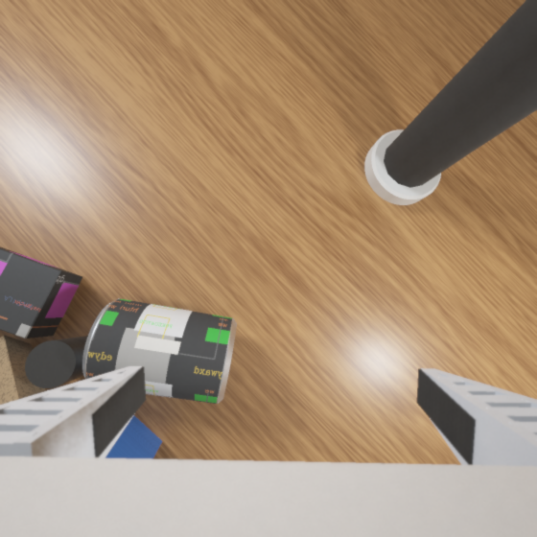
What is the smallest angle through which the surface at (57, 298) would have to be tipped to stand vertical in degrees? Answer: 0 degrees
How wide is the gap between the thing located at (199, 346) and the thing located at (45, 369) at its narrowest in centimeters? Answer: 0.8 centimeters
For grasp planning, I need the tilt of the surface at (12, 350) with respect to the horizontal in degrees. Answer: 89 degrees
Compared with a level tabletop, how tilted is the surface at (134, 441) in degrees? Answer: 90 degrees
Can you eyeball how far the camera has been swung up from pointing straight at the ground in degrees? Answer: 12 degrees
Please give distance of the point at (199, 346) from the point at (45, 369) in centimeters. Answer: 12.0 centimeters
